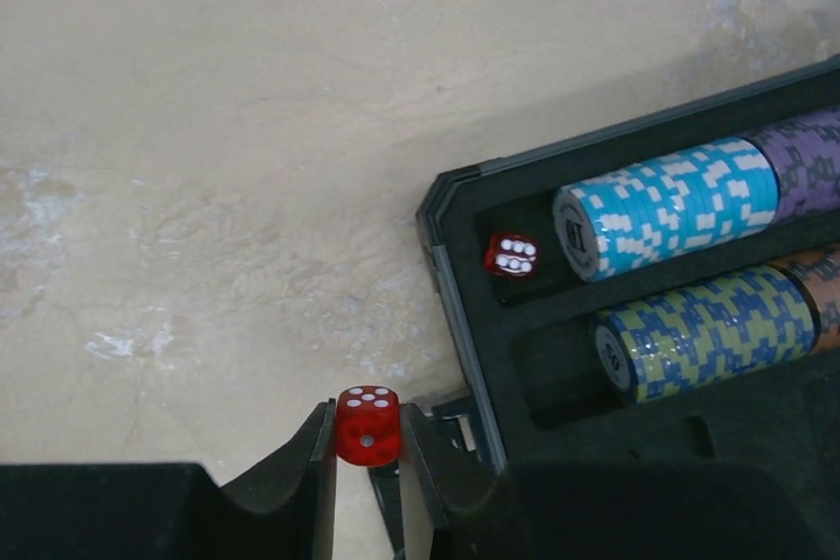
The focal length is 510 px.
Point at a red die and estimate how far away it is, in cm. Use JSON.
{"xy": [369, 438], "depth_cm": 13.9}
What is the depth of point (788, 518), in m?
0.03
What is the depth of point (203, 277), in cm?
25.4
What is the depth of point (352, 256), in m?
0.25
